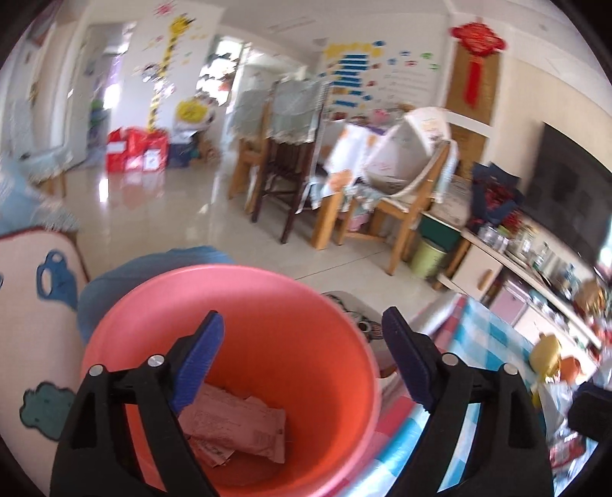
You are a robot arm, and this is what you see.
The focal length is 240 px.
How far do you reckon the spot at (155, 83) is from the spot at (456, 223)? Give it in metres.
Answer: Approximately 3.4 meters.
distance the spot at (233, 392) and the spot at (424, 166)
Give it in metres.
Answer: It's about 1.3 meters.
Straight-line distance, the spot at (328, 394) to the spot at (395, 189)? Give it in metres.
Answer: About 1.3 meters apart.
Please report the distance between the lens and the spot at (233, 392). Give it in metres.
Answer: About 0.3 meters.
